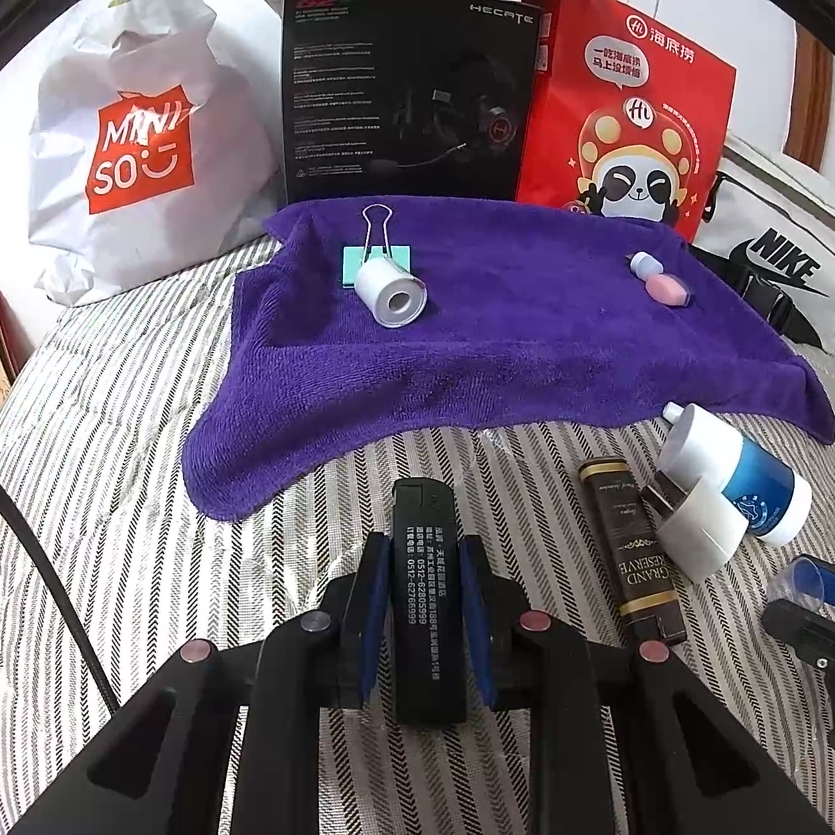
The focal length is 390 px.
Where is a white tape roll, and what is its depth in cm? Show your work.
Pixel: (395, 297)
Edges: (372, 314), (405, 270)
Apparent size = sqrt((405 - 372)**2 + (314 - 270)**2) = 55 px
True size ~ 2.7 cm
Distance = focal length * true size / apparent size = 390 * 2.7 / 55 = 19.1 cm
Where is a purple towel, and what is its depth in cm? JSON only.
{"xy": [537, 323], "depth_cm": 21.1}
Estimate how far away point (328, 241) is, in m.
0.238
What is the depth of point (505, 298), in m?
0.226
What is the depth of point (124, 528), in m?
0.122
